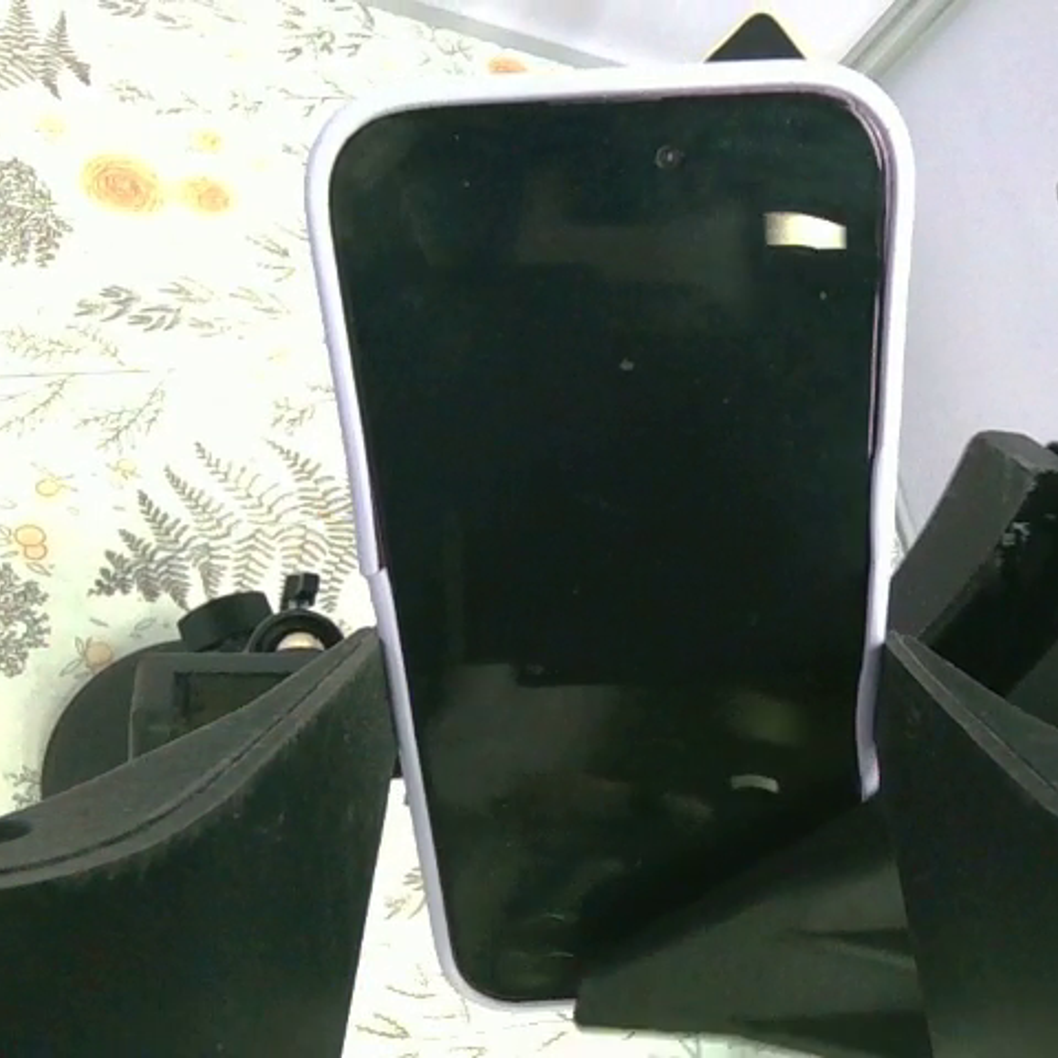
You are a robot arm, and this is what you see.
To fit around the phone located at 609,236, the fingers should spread 7.5 centimetres.
